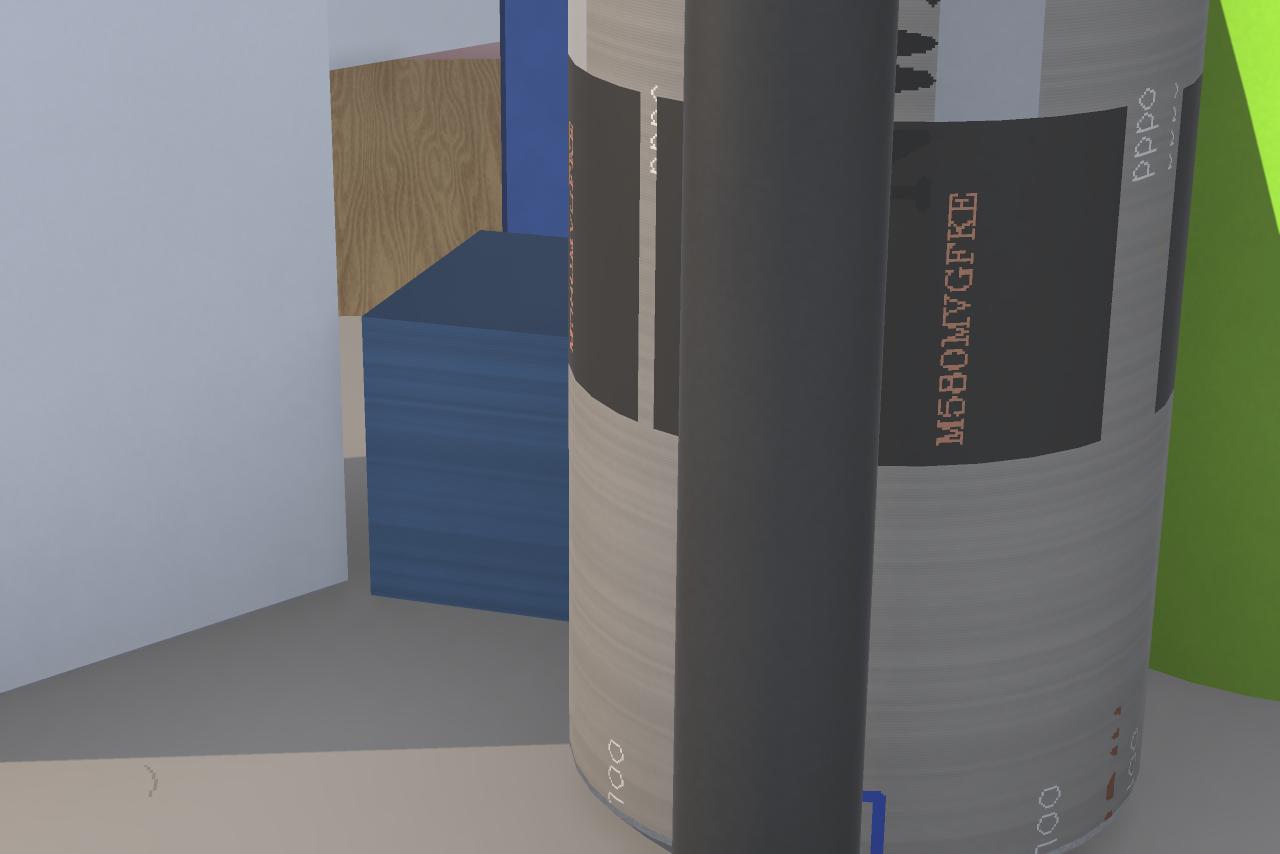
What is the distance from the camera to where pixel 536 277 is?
32.8 cm

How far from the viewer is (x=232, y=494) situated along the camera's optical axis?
1.017 feet

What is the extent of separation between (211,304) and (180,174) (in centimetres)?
1.8

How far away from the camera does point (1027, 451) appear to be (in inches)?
9.15

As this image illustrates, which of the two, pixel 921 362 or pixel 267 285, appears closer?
pixel 921 362

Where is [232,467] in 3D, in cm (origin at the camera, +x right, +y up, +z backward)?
(-5.3, -0.5, -30.9)

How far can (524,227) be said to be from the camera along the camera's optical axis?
2.930m

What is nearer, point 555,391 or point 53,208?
point 53,208

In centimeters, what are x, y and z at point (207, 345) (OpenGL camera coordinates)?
(-5.5, 1.0, -30.1)

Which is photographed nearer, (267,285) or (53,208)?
(53,208)

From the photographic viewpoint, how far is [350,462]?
1.221ft

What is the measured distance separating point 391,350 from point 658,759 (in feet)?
0.271

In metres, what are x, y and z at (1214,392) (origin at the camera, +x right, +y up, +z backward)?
(0.070, 0.004, -0.288)

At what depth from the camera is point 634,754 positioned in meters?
0.255

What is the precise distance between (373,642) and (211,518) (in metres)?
0.027

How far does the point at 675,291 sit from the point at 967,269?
2.9 centimetres

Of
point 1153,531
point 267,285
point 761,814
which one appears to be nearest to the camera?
point 761,814

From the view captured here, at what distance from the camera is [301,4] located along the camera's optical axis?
0.297 meters

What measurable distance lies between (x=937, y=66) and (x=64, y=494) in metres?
0.131

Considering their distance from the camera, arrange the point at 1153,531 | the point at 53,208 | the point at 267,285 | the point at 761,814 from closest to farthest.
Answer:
the point at 761,814
the point at 1153,531
the point at 53,208
the point at 267,285

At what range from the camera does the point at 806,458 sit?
0.655ft

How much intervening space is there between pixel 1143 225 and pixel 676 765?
0.231 feet

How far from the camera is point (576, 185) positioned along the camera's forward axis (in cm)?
24.6
